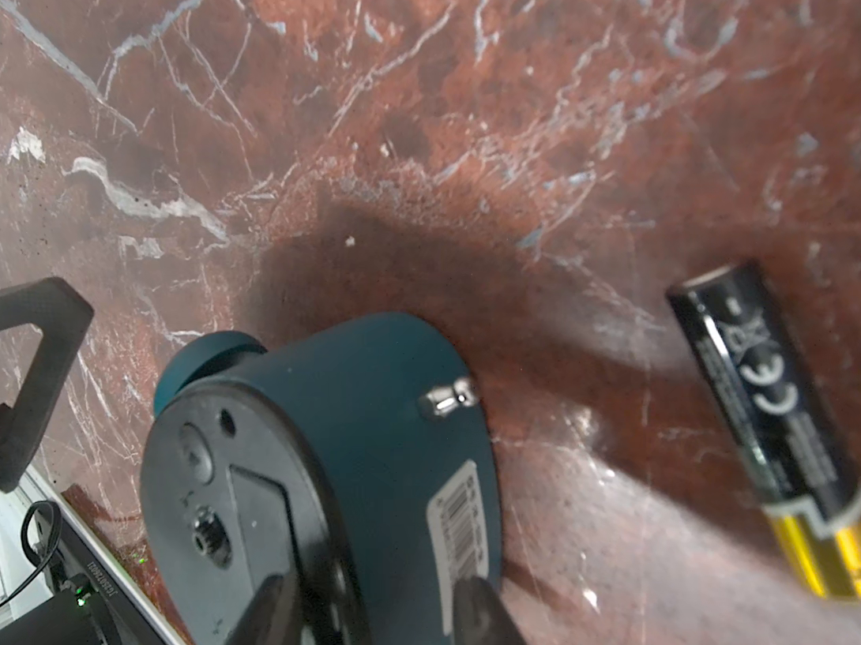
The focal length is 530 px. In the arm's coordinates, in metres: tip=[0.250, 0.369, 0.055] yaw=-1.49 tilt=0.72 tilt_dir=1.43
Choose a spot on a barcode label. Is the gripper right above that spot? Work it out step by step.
Barcode label: pixel (456, 508)
Going straight down, the gripper lands at: (376, 596)
Offset right in the image ≈ 0.001 m
Offset up in the image ≈ 0.004 m
Image right, in the arm's axes = (cos(yaw), sin(yaw)) = (cos(-1.49), sin(-1.49)) = (0.081, -0.997)
Image up, in the arm's axes = (-sin(yaw), cos(yaw)) = (0.997, 0.081)
Move = offset right × image right + offset up × image up = 0.001 × (0.081, -0.997) + 0.004 × (0.997, 0.081) = (0.004, -0.001) m
Target = tip + move = (0.250, 0.369) + (0.004, -0.001) = (0.254, 0.368) m
Distance to move = √(0.004² + (-0.001)²) = 0.004 m
Lined up (within 0.02 m)? 0.004 < 0.02, so yes
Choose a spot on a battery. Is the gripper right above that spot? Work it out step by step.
Battery: pixel (803, 472)
Going straight down, the gripper lands at: (376, 596)
Offset right in the image ≈ 0.053 m
Offset up in the image ≈ 0.031 m
Image right, in the arm's axes = (cos(yaw), sin(yaw)) = (cos(-1.49), sin(-1.49)) = (0.081, -0.997)
Image up, in the arm's axes = (-sin(yaw), cos(yaw)) = (0.997, 0.081)
Move = offset right × image right + offset up × image up = 0.053 × (0.081, -0.997) + 0.031 × (0.997, 0.081) = (0.035, -0.050) m
Target = tip + move = (0.250, 0.369) + (0.035, -0.050) = (0.285, 0.319) m
Distance to move = √(0.035² + (-0.050)²) = 0.061 m
Lined up (within 0.02 m)? 0.061 ≥ 0.02, so no
